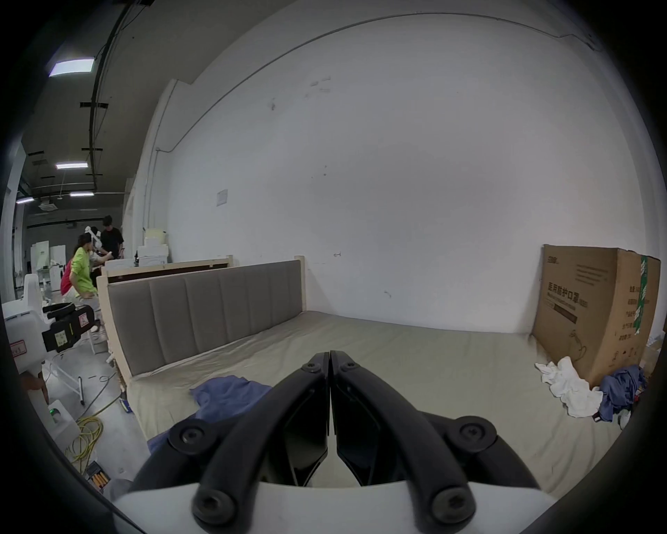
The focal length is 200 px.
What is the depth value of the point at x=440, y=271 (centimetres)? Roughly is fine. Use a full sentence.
The point at x=440, y=271 is at a depth of 97 centimeters.
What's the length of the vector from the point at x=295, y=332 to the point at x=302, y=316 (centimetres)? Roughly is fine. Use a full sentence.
The distance from the point at x=295, y=332 to the point at x=302, y=316 is 24 centimeters.
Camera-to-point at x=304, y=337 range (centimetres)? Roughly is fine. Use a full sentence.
Judging by eye, the point at x=304, y=337 is 93 centimeters from the camera.
